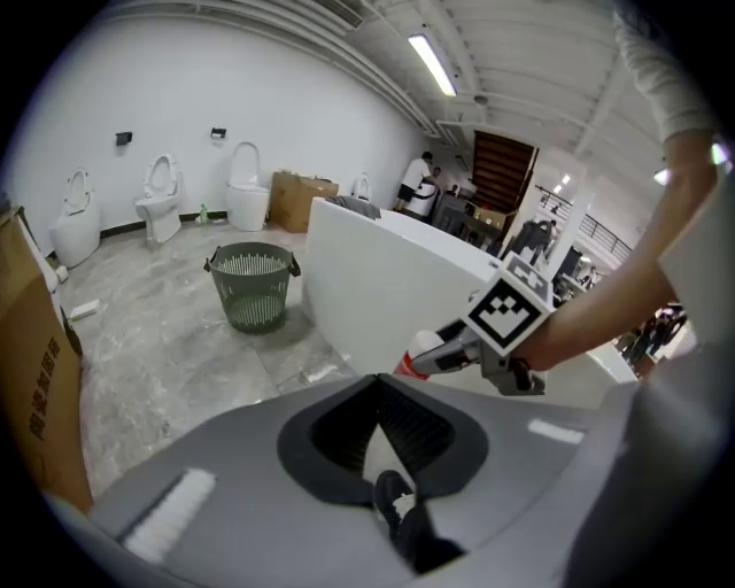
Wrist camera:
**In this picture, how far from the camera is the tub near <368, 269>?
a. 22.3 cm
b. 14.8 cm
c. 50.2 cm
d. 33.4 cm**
c

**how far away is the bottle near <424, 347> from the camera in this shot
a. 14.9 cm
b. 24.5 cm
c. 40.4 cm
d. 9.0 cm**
b

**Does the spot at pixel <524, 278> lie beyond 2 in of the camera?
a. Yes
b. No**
a

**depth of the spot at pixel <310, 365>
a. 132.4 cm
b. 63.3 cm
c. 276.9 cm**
b

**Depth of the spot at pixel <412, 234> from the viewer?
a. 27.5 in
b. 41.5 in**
b

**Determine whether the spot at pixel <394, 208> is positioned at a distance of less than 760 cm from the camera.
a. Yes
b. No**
a

